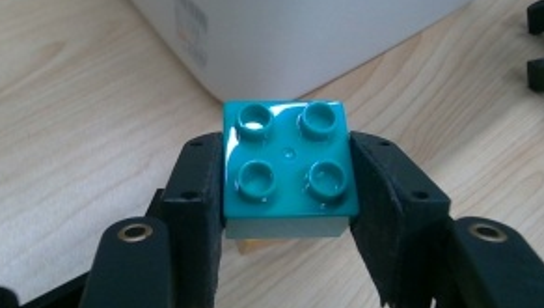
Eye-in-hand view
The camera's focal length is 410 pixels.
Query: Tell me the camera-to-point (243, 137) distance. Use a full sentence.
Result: Point (243, 137) sits 103 millimetres from the camera.
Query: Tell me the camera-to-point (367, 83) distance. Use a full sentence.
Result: Point (367, 83) sits 255 millimetres from the camera.
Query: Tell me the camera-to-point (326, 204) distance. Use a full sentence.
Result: Point (326, 204) sits 96 millimetres from the camera.
